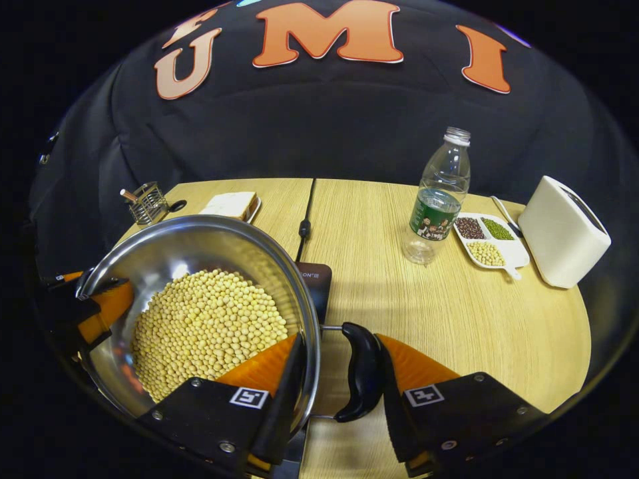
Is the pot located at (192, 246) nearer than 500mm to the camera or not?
Yes
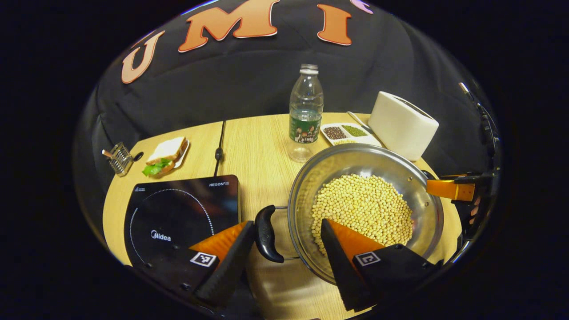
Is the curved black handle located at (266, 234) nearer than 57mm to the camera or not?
No
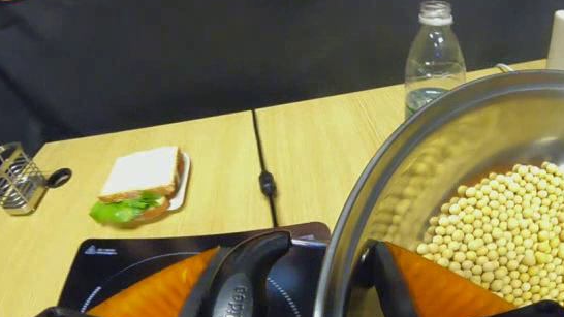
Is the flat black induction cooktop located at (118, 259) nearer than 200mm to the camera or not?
No
